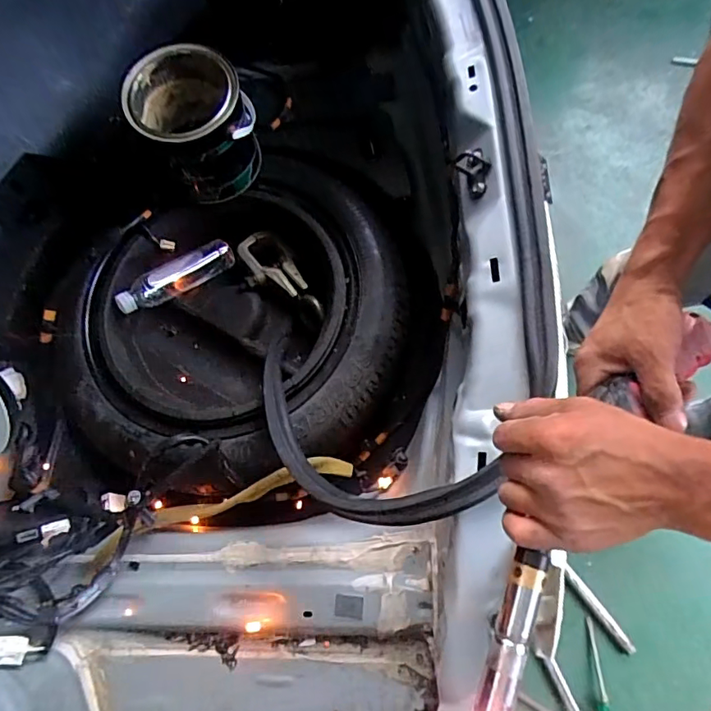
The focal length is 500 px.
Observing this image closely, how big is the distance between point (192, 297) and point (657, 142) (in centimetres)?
127.7

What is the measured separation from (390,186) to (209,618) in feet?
2.258

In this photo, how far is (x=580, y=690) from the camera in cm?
100.4

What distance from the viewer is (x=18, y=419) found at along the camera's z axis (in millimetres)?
874

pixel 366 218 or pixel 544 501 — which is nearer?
pixel 544 501

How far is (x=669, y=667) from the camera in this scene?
3.301ft

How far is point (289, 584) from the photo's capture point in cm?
64.9

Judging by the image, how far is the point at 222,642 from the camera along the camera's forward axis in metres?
0.652

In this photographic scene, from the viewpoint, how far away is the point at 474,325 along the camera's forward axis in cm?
51.9

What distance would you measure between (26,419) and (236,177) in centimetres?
55.6

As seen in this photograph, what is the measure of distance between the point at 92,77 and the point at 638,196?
4.187ft

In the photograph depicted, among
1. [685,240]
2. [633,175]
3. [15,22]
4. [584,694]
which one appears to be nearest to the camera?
[685,240]

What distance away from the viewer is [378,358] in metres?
0.727

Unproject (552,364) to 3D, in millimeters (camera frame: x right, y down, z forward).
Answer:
(188, 8, 479)

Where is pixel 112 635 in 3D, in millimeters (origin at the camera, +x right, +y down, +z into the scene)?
(-321, 370, 663)

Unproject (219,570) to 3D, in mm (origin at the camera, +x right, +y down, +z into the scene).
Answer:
(-183, 290, 679)

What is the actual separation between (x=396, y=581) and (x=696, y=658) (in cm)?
80.4

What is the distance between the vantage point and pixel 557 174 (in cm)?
138.7

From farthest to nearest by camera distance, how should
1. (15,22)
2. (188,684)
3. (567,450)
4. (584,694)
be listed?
(584,694)
(15,22)
(188,684)
(567,450)

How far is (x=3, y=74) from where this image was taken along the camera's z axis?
811 millimetres

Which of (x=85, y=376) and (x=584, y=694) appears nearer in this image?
(x=85, y=376)

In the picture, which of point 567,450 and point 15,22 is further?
point 15,22

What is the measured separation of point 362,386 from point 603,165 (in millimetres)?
1090
